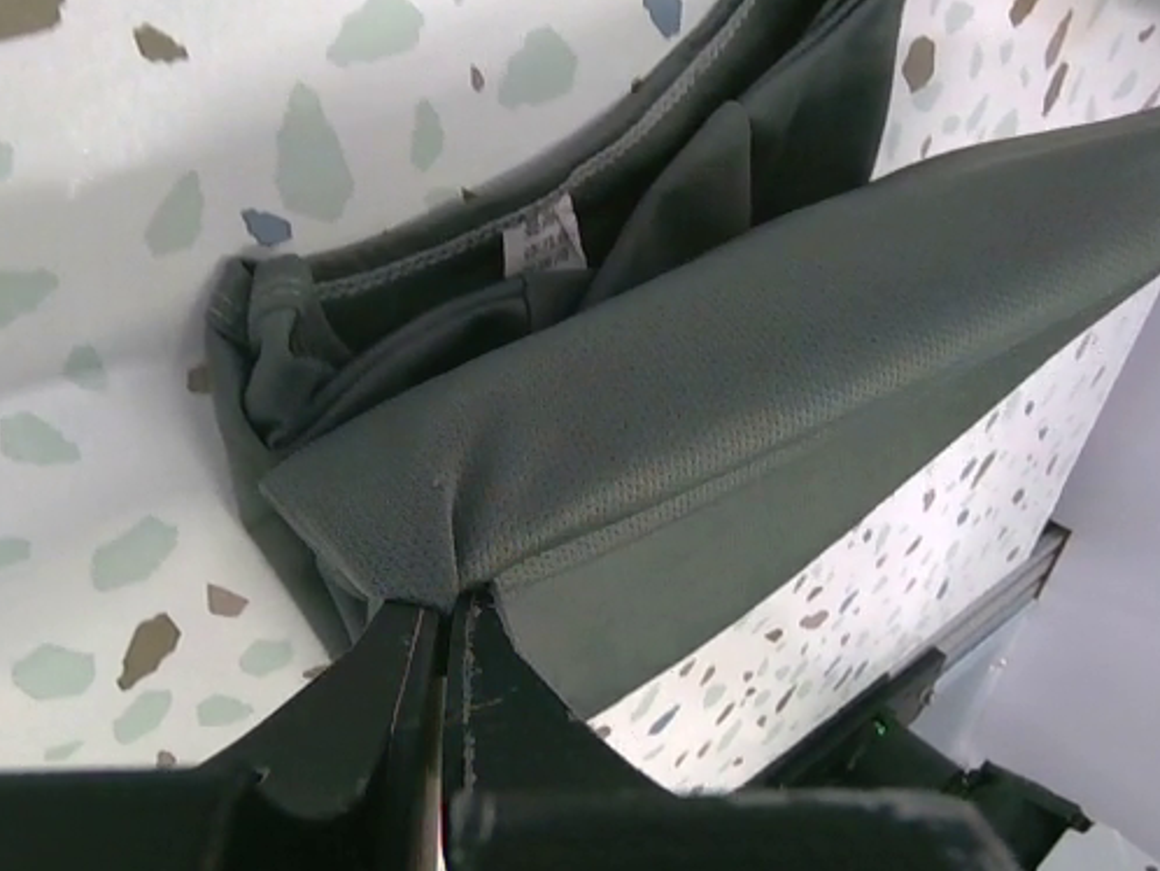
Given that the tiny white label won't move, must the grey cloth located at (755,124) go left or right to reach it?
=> left
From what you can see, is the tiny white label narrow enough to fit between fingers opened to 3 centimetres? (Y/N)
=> Y
